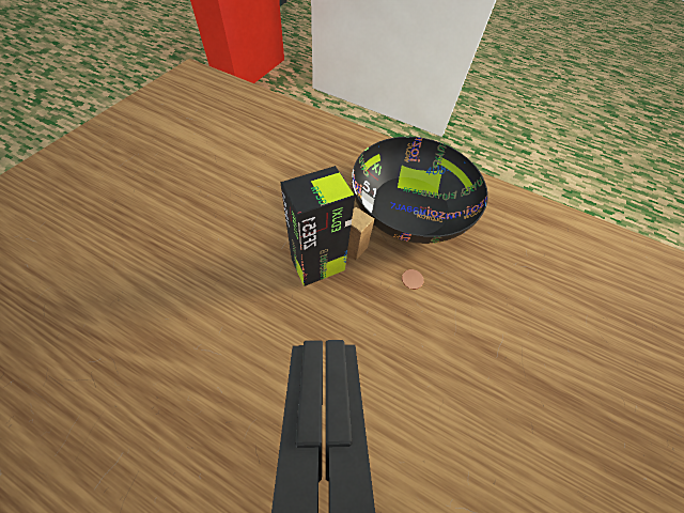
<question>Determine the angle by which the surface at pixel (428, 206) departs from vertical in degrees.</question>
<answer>90°</answer>
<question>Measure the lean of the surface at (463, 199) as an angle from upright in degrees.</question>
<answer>47°</answer>
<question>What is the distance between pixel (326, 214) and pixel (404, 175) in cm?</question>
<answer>20.6 cm</answer>
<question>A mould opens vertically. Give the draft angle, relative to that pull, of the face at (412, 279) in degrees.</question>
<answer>90°</answer>
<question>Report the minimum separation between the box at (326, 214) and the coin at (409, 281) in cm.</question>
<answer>6.3 cm</answer>
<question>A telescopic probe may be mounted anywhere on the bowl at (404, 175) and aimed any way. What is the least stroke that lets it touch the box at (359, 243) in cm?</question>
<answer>0.6 cm</answer>
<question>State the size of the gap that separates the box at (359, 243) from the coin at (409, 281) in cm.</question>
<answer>5.0 cm</answer>
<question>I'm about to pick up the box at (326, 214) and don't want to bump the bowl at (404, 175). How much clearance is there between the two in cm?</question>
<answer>3.8 cm</answer>
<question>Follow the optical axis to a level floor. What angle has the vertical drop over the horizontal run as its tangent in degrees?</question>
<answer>58°</answer>
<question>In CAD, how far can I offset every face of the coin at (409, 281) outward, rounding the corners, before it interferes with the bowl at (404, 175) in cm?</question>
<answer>3.0 cm</answer>
